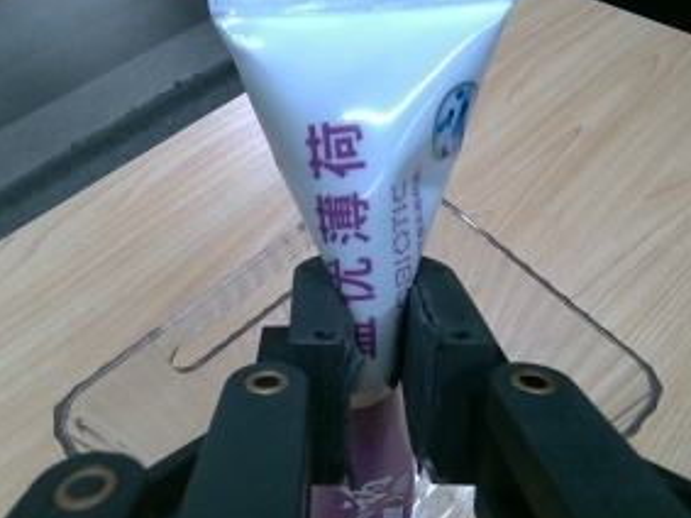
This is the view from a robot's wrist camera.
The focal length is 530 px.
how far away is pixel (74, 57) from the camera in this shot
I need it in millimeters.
Close to 1450 mm.
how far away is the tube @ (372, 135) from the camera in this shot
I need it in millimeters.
Close to 77 mm.
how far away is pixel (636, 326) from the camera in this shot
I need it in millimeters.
Close to 249 mm.
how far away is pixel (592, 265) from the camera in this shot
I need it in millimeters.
Close to 270 mm.
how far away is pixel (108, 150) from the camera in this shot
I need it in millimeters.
Close to 1227 mm.
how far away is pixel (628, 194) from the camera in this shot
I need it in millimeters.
Close to 296 mm.
